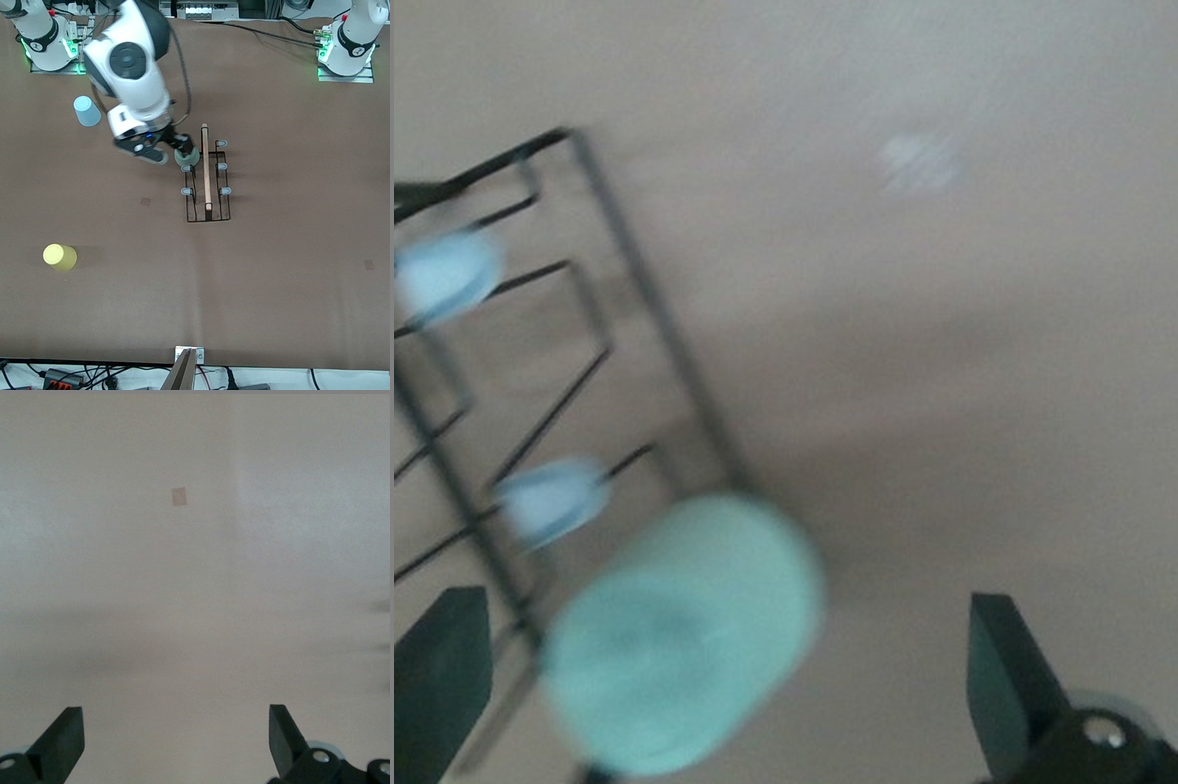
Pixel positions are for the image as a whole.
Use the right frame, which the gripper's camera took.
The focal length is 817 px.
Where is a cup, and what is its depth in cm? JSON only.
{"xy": [674, 636], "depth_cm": 25.6}
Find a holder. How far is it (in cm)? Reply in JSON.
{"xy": [510, 366], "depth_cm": 37.5}
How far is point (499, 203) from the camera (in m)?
0.362
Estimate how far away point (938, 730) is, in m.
0.386
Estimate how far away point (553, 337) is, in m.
0.371
